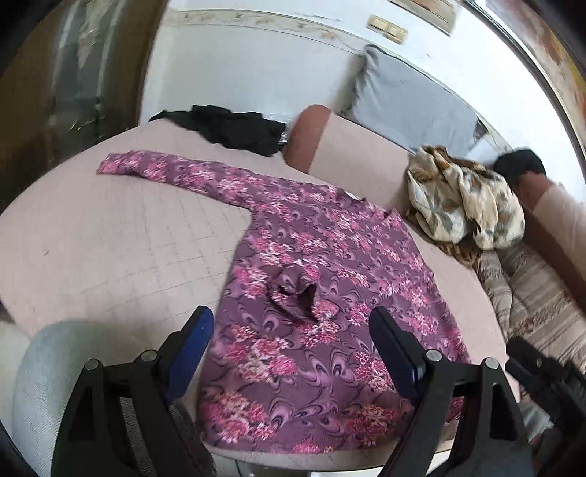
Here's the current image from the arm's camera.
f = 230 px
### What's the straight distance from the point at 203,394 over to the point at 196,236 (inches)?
8.5 inches

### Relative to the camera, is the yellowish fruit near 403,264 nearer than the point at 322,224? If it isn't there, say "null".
null

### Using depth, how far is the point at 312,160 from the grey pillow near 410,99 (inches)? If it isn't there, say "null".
18.7 inches

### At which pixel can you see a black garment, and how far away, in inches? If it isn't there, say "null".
234,128, 22.8 inches

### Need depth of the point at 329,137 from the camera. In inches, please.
25.7 inches

